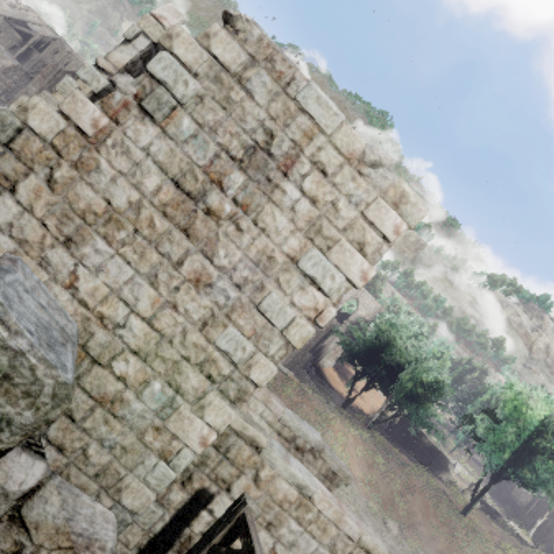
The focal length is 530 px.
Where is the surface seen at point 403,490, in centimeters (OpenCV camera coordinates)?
(961, 1567, 4200)

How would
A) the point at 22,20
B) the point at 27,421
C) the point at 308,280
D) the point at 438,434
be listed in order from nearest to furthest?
the point at 27,421 → the point at 308,280 → the point at 438,434 → the point at 22,20

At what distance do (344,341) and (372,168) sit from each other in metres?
45.5

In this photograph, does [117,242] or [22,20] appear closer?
[117,242]

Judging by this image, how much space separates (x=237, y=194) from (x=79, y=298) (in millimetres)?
2623

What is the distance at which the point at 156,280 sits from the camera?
7.64 meters

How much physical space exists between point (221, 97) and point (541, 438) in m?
43.7

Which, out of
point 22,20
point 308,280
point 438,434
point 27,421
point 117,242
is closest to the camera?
point 27,421

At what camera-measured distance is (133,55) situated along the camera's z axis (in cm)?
1061

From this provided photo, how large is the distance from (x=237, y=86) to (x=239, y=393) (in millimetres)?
4512

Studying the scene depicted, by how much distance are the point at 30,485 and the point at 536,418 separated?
4675cm

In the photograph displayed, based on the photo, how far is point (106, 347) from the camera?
25.0 ft

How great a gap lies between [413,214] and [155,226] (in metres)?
3.89

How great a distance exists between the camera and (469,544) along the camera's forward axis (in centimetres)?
4148

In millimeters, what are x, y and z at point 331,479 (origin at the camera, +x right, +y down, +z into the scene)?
(1335, 4730, 13437)

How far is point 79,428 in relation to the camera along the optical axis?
25.8 ft

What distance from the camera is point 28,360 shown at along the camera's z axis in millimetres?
2597

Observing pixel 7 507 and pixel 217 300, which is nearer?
pixel 7 507

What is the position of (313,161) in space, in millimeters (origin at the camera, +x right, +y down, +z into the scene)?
(549, -1744, 7661)

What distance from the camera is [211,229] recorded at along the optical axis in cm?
762

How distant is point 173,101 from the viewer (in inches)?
281

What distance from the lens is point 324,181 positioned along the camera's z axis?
7.74 m
